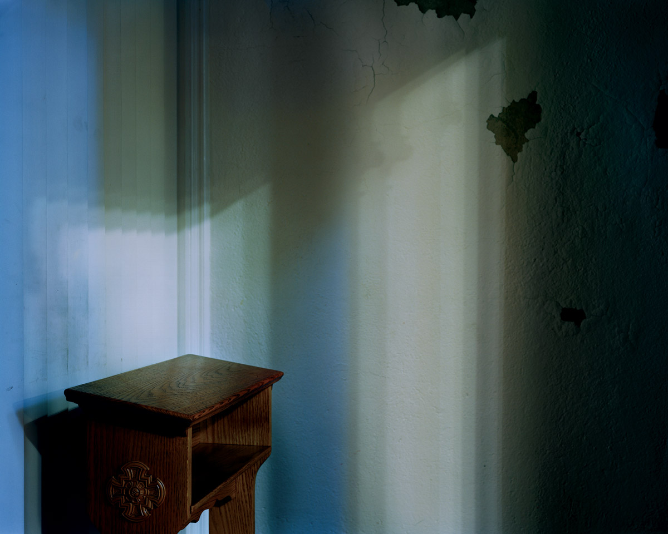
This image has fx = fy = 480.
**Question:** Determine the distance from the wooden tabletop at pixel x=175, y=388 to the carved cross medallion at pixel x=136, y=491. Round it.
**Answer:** about 0.2 m

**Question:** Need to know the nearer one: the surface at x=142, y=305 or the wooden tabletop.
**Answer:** the wooden tabletop

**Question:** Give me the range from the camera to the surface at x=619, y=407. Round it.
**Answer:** about 1.3 m

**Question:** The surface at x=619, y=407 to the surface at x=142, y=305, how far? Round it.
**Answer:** about 1.3 m

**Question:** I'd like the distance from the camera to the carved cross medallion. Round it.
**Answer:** about 1.0 m

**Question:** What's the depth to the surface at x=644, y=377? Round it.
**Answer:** about 1.2 m

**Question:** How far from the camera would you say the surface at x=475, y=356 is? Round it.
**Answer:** about 1.3 m

